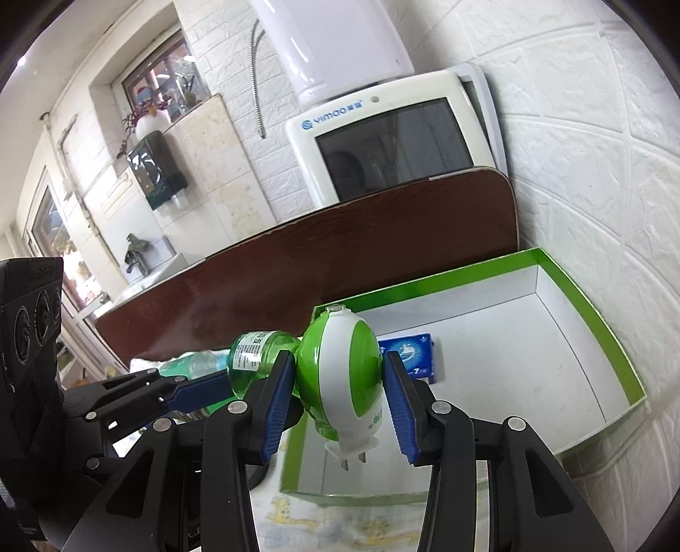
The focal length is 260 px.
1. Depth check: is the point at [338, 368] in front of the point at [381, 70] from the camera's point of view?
yes
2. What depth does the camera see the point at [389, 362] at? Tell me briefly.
I'd estimate 10.8 centimetres.
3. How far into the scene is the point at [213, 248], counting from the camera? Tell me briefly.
The point at [213, 248] sits about 87.9 centimetres away.
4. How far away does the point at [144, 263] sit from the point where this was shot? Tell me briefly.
Looks like 88.9 centimetres.
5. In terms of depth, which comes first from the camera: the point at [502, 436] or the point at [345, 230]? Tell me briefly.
That's the point at [502, 436].
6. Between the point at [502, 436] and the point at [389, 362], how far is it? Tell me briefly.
I get 5.8 centimetres.
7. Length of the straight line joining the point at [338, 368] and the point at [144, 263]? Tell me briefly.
They're about 114.6 centimetres apart.
